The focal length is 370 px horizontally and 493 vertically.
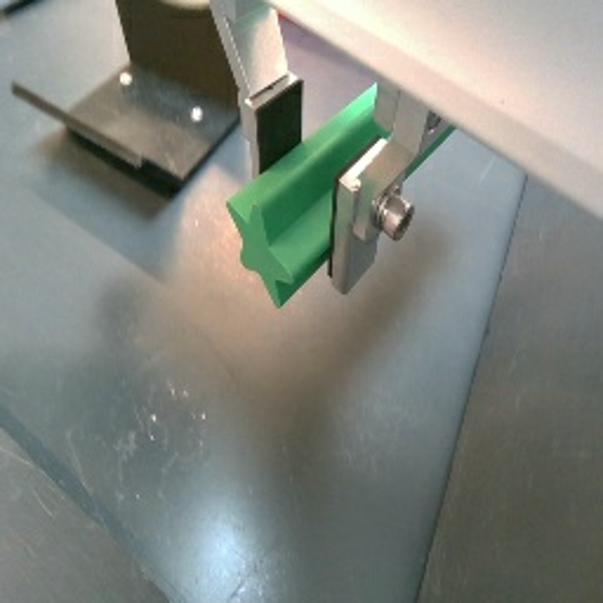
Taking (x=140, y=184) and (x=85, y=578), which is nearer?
(x=85, y=578)

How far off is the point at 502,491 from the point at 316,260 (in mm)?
99

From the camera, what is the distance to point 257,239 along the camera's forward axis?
0.454 feet

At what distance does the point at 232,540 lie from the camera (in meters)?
0.157

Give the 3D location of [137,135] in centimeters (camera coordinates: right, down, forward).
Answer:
(-11.8, -9.4, 27.4)

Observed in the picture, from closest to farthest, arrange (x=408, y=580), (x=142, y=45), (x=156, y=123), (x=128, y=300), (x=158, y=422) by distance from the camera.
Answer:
(x=408, y=580), (x=158, y=422), (x=128, y=300), (x=156, y=123), (x=142, y=45)

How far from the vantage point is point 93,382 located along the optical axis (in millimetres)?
190

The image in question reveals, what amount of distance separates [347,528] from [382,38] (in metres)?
0.144

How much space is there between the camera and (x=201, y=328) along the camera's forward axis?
206 mm

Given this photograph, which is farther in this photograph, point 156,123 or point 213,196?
point 156,123

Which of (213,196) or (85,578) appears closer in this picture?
(85,578)

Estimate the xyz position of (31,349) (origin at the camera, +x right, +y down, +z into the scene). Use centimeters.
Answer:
(-14.3, 2.0, 19.8)

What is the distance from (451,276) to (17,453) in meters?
0.235

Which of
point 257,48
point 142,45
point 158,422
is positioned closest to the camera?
point 257,48

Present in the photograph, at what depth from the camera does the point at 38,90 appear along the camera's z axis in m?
0.314

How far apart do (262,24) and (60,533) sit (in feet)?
0.534

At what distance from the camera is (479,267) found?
229mm

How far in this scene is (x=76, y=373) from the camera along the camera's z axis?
19.2 centimetres

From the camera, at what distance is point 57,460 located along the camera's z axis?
17.1 centimetres

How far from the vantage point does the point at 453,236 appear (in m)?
0.240

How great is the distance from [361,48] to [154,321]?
16.8cm

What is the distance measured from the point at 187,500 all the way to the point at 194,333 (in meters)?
0.068

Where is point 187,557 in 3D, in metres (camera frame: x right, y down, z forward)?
(-0.045, 0.081, 0.154)
